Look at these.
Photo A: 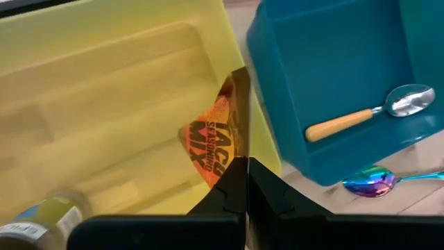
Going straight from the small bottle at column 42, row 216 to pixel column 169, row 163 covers 11 centimetres.
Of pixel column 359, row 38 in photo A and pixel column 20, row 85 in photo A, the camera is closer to pixel column 20, row 85 in photo A.
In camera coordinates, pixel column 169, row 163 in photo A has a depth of 24 centimetres.
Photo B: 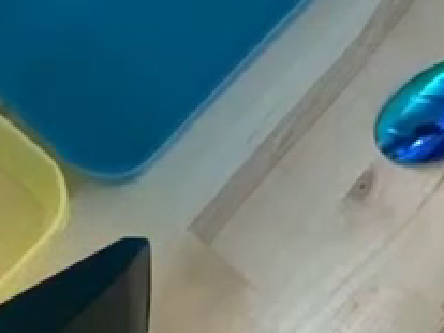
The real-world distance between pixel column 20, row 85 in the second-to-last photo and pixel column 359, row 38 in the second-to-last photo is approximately 38 centimetres.
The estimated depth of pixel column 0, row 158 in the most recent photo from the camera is 29 centimetres.
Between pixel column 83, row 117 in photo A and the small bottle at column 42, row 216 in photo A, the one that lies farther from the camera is pixel column 83, row 117 in photo A.
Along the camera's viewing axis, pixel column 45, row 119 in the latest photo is 30 centimetres out.
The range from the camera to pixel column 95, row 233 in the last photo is 30 centimetres.
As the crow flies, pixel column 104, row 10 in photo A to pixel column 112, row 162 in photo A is 14 centimetres.
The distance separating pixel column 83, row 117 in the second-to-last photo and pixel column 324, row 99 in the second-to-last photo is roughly 27 centimetres.
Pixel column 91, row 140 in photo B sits 30 centimetres from the camera.
